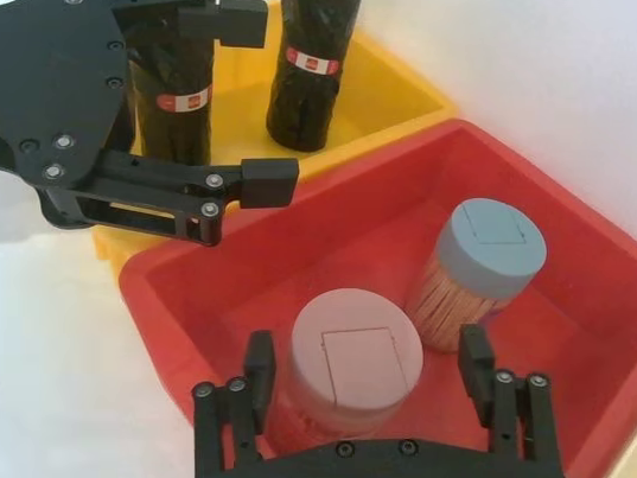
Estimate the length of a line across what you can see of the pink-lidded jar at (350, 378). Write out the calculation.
Physical size ≈ 4.2 cm
Endpoints: (289, 362), (407, 393)
Apparent size = √((407 - 289)² + (393 - 362)²) = 122 px
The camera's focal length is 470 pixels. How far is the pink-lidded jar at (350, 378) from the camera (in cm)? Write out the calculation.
Distance from the camera = focal length · physical size / apparent size = 470 · 4.2 / 122 = 16.2 cm
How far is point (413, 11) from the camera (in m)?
0.344
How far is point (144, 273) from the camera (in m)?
0.181
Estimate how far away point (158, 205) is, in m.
0.129
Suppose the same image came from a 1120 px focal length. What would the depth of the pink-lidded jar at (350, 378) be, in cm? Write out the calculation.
Distance from the camera = focal length · physical size / apparent size = 1120 · 4.2 / 122 = 38.6 cm
